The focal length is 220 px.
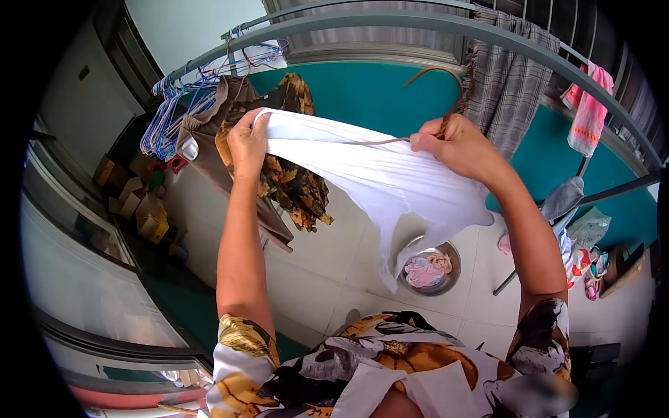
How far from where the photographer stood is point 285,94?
0.546m

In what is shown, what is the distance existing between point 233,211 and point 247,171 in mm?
62

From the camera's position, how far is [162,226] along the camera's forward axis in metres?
1.497

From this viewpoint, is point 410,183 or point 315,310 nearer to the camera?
point 410,183

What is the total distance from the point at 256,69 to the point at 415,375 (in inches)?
55.10

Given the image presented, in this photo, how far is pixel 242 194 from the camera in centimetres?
27.8

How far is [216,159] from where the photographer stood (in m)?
0.519

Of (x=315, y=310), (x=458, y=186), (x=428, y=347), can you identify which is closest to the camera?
(x=428, y=347)

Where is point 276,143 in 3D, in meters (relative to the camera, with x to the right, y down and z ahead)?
(-0.114, -0.116, 0.315)

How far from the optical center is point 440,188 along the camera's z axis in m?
0.307

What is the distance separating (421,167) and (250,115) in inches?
10.49

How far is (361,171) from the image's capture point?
31.1 centimetres

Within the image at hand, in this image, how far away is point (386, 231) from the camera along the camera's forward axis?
0.488 meters

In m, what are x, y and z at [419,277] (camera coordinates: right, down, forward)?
(0.458, 0.391, 1.285)

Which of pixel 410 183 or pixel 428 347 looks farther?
pixel 410 183

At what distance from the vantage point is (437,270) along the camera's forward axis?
4.298 ft

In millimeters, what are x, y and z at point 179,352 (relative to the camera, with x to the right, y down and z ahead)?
(-571, 459, 441)

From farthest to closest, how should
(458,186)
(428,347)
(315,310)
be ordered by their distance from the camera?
(315,310) → (458,186) → (428,347)

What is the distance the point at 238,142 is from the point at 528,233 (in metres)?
0.396

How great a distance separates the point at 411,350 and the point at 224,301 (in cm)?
25.6

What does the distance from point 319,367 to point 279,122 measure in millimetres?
351

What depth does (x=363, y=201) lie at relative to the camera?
1.332 feet

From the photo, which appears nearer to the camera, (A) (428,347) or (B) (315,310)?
(A) (428,347)
